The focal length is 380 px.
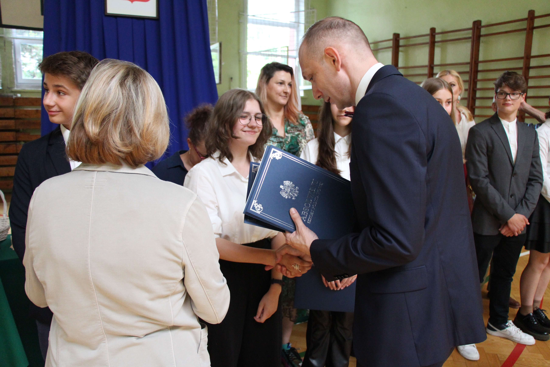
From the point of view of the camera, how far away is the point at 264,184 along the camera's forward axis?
1235mm

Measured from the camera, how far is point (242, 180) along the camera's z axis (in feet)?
5.52

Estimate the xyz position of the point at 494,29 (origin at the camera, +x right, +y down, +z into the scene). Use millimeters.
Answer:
(3724, -2616, 6496)

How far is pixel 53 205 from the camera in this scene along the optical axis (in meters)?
0.84

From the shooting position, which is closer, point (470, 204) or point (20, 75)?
point (470, 204)

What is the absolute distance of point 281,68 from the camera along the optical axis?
2889mm

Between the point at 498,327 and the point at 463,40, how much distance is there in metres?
5.91

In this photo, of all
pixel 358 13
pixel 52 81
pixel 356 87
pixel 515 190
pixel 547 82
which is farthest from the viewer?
pixel 358 13

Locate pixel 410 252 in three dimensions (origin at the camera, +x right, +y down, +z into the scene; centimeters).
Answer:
(35, 18, 99)

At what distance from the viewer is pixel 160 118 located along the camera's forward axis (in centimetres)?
94

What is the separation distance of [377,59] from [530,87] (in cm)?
346

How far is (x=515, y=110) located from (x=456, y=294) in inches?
85.0

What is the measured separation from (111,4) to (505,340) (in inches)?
137

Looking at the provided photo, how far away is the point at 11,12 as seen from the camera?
2676 millimetres

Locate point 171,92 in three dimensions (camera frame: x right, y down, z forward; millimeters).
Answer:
(-720, -632, 2668)

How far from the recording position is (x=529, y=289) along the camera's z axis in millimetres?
2852

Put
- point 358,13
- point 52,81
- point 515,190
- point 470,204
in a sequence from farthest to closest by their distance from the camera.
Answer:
point 358,13, point 470,204, point 515,190, point 52,81

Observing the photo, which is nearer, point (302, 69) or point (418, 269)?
point (418, 269)

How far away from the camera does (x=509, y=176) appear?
2.66 metres

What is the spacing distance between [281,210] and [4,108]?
8180 mm

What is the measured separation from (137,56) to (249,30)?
7.28 m

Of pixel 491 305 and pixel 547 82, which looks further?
pixel 547 82

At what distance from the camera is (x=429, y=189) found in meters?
1.04
